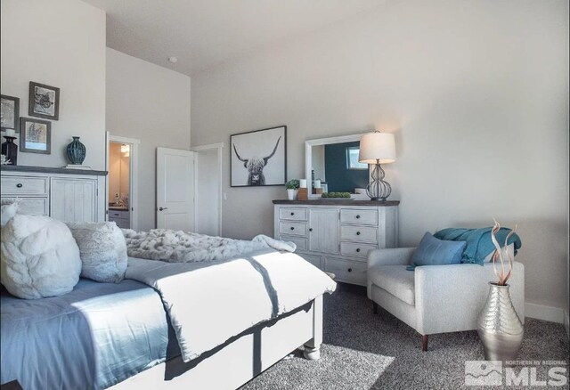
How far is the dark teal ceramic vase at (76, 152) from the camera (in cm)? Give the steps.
Edge pixels: (76, 136), (76, 165)
Physical size ≈ 29.8 cm
Apparent size = 165 - 136 = 29 px
Focal length ≈ 330 px
Depth = focal length * physical size / apparent size = 330 * 29.8 / 29 = 339.1 cm
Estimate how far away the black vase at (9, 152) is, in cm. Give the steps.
Edge pixels: (9, 136), (8, 164)
Physical size ≈ 23.9 cm
Apparent size = sqrt((9 - 8)^2 + (164 - 136)^2) = 28 px
Depth = focal length * physical size / apparent size = 330 * 23.9 / 28 = 281.7 cm
